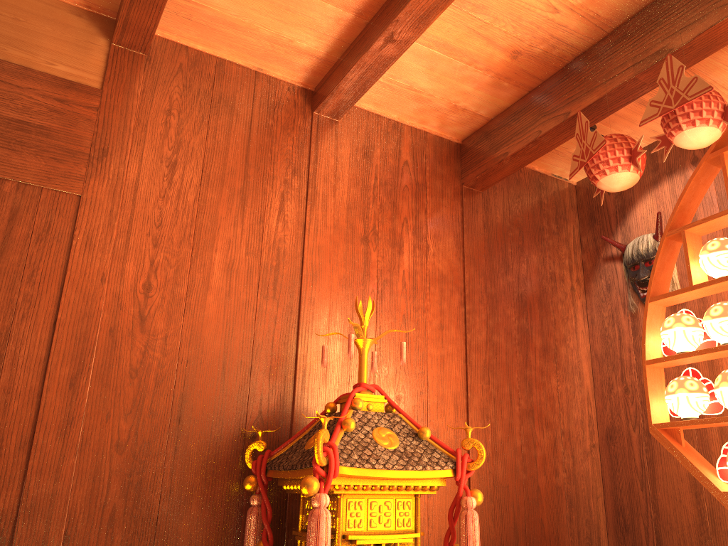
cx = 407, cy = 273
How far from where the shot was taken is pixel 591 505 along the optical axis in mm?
2972

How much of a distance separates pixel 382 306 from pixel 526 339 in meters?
0.81

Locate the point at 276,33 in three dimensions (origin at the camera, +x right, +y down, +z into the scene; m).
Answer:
(-0.51, -0.93, 2.44)

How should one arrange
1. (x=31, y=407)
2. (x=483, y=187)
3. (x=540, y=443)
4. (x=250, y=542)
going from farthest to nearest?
(x=483, y=187)
(x=540, y=443)
(x=250, y=542)
(x=31, y=407)

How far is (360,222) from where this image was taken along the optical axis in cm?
271

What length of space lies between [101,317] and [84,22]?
1102 mm

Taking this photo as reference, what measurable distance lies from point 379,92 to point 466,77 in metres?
0.39

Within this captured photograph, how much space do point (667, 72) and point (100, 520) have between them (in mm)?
2242

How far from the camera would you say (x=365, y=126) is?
9.41 ft

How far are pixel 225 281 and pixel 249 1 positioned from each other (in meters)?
1.02

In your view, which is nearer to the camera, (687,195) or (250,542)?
(250,542)

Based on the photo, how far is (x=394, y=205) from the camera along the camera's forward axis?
2835 millimetres

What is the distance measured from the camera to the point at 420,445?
1992 mm

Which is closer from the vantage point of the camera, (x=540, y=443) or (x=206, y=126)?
(x=206, y=126)

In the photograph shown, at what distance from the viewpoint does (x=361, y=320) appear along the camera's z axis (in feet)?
7.24

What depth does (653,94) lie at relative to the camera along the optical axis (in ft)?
9.17

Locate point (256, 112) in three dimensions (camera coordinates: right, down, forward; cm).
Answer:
(-62, -66, 258)

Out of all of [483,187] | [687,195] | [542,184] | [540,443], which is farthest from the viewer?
[542,184]

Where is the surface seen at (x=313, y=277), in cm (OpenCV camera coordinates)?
(-37, 2, 250)

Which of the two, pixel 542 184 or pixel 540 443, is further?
pixel 542 184

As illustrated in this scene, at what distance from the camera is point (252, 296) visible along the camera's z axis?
2.35 m

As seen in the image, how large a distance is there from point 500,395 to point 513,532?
0.58 meters

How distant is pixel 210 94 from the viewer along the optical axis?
8.15ft
